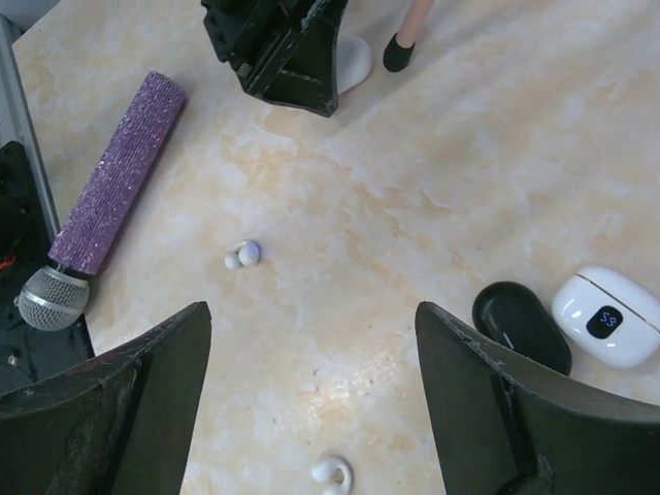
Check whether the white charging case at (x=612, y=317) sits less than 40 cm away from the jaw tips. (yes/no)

yes

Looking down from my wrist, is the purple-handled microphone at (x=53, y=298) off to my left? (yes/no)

yes

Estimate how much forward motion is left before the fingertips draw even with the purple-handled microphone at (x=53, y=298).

approx. 12.3 cm

